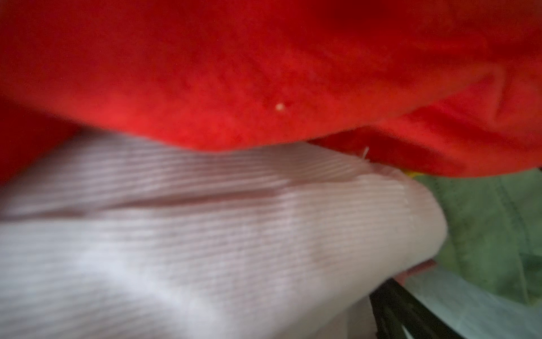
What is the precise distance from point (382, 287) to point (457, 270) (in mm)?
62

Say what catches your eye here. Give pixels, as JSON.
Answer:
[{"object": "lilac garment", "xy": [205, 234]}, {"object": "red garment", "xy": [264, 73]}]

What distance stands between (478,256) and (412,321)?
6.9 cm

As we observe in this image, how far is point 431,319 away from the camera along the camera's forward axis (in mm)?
61

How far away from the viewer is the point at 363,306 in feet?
0.267

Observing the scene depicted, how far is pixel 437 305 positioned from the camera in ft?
0.383

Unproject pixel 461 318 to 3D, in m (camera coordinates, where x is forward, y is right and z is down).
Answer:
(0.110, 0.111, 0.081)

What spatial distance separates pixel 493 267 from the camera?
9.3cm

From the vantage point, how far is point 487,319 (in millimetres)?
105

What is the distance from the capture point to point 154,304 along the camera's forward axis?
0.049m

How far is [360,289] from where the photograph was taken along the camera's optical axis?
6.2 centimetres

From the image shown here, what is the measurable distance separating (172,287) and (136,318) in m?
0.012

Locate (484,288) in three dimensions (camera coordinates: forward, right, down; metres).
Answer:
(0.098, 0.111, 0.058)

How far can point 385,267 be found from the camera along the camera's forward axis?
0.208 ft
